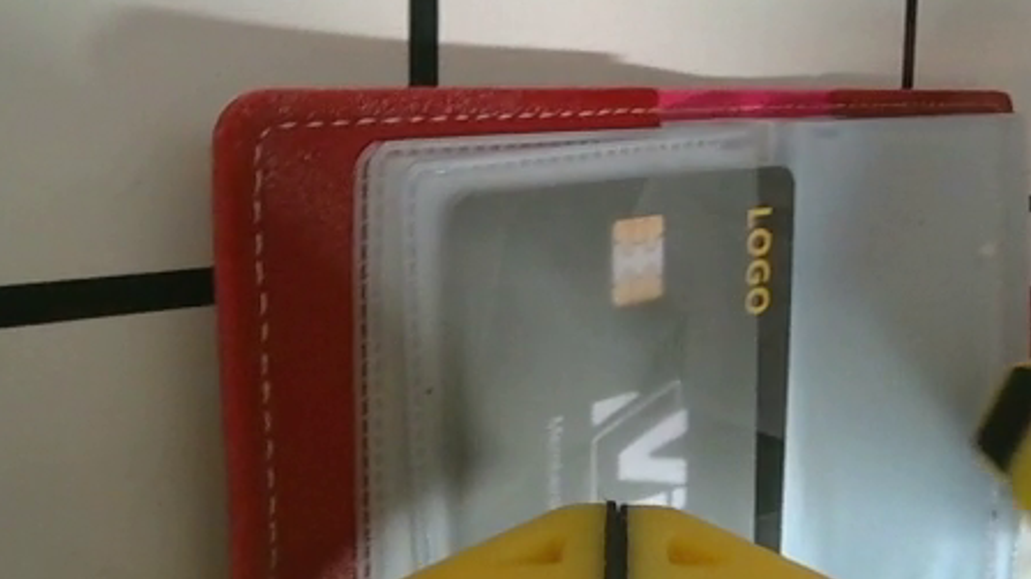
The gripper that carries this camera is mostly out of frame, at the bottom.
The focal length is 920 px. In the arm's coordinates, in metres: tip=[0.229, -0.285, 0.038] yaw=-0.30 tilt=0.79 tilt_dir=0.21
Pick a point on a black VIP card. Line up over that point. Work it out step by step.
Black VIP card: pixel (614, 307)
Spot straight below the gripper: (515, 498)
Offset right in the image ≈ 0.014 m
Offset up in the image ≈ 0.021 m
Image right, in the arm's axes = (cos(yaw), sin(yaw)) = (cos(-0.30), sin(-0.30)) = (0.955, -0.296)
Image up, in the arm's axes = (-sin(yaw), cos(yaw)) = (0.296, 0.955)
Move = offset right × image right + offset up × image up = 0.014 × (0.955, -0.296) + 0.021 × (0.296, 0.955) = (0.020, 0.016) m
Goal = tip + move = (0.229, -0.285) + (0.020, 0.016) = (0.249, -0.269) m
Distance to move = √(0.020² + 0.016²) = 0.026 m
Lined up before the move (within 0.02 m)? 0.026 ≥ 0.02, so no
